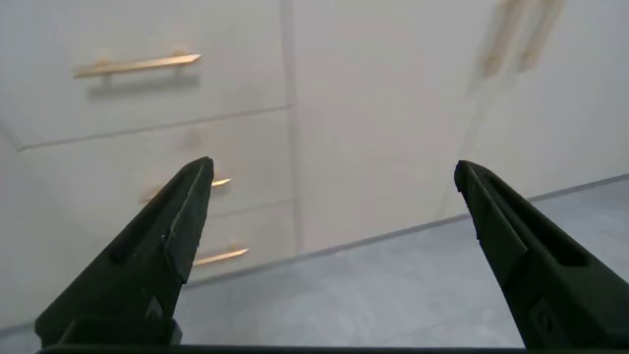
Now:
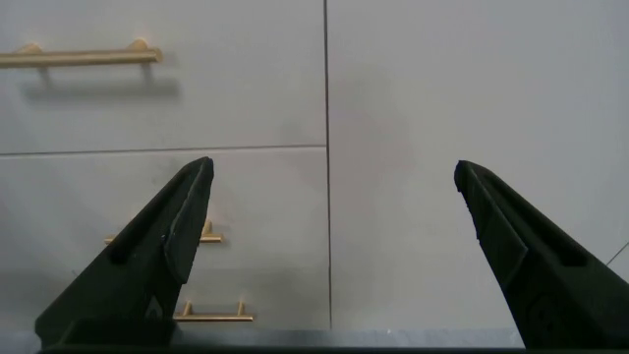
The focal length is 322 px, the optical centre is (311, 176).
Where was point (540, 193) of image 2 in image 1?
[407, 135]
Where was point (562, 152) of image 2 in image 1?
[411, 109]
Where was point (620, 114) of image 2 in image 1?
[431, 85]
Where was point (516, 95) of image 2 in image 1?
[381, 80]
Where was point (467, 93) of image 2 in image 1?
[358, 82]
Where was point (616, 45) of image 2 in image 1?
[418, 52]
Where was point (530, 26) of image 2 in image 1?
[379, 46]
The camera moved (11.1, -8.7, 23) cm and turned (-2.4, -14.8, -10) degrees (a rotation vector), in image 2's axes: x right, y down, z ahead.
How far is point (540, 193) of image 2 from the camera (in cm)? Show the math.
Match in image 1: (407, 135)
Lens distortion: small
Without the rotation = (407, 135) rotated by (2.4, 14.8, 10) degrees = (516, 143)
Disparity in y = 143 - 193 = -50 px
Pixels from centre = 143 - 176 = -33 px
Depth = (focal length × move down - pixels from centre × move ahead) / disparity = (322 × (-8.7) - (-33) × 23) / (-50) = (-2801.4 - (-759)) / (-50) = -2042.4 / (-50) = 40.8 cm
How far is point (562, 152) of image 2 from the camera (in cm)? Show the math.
Match in image 1: (411, 109)
Lens distortion: small
Without the rotation = (411, 109) rotated by (2.4, 14.8, 10) degrees = (527, 114)
Disparity in y = 114 - 152 = -38 px
Pixels from centre = 114 - 176 = -62 px
Depth = (focal length × move down - pixels from centre × move ahead) / disparity = (322 × (-8.7) - (-62) × 23) / (-38) = (-2801.4 - (-1426)) / (-38) = -1375.4 / (-38) = 36.2 cm
